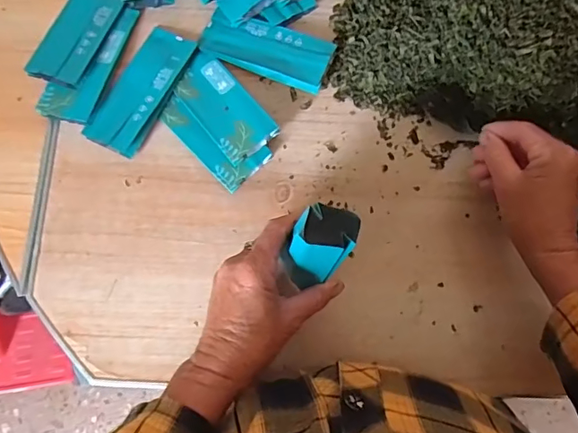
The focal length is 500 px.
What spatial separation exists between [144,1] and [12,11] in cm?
14.1

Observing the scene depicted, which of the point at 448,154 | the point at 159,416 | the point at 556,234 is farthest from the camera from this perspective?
the point at 448,154

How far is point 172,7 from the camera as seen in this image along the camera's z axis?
520mm

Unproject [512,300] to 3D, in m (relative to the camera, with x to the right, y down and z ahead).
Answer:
(0.203, 0.077, 0.448)

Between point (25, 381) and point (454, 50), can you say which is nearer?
point (454, 50)

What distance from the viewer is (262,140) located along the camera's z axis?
46.9cm

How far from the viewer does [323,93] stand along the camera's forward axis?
1.633 ft

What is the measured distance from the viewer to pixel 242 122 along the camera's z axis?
473 mm

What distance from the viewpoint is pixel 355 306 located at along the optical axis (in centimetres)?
45.3

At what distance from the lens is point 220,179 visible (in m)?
0.474

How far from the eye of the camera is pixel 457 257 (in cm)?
46.1

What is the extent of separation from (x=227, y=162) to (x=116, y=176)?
10.6 centimetres

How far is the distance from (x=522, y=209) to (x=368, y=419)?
20.1 centimetres

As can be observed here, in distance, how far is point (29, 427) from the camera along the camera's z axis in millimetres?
1128

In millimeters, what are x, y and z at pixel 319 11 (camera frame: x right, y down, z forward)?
(32, -213, 516)

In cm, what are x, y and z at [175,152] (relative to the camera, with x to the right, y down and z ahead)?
(-11.0, -6.2, 48.6)

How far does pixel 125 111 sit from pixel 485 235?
0.361m

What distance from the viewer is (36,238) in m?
0.471

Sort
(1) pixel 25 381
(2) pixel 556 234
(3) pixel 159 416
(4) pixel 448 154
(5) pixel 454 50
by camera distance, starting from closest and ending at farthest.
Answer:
1. (3) pixel 159 416
2. (2) pixel 556 234
3. (5) pixel 454 50
4. (4) pixel 448 154
5. (1) pixel 25 381

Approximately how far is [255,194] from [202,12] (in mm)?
204

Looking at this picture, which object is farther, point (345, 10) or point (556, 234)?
point (345, 10)

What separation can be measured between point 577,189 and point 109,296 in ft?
1.308
